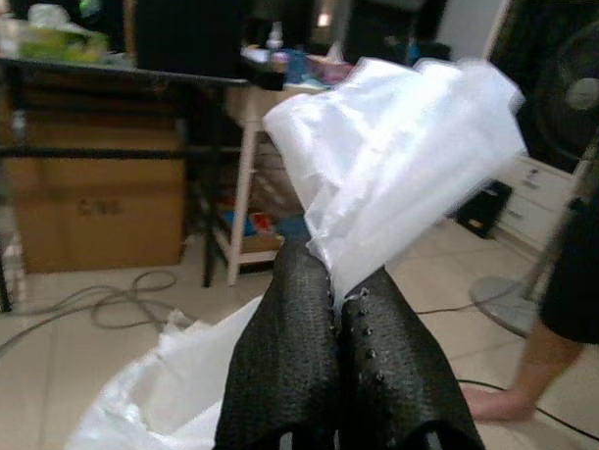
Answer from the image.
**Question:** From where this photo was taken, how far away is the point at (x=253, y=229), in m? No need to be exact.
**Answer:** 1.44 meters.

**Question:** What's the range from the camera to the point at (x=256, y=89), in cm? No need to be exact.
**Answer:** 111 centimeters.

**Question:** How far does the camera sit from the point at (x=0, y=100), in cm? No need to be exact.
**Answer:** 106 centimeters.

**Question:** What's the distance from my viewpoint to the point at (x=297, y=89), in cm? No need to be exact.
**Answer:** 116 centimeters.

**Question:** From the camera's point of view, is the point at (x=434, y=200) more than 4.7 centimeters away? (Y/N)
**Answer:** Y.

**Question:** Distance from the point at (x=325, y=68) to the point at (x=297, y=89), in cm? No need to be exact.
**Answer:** 11 centimeters.

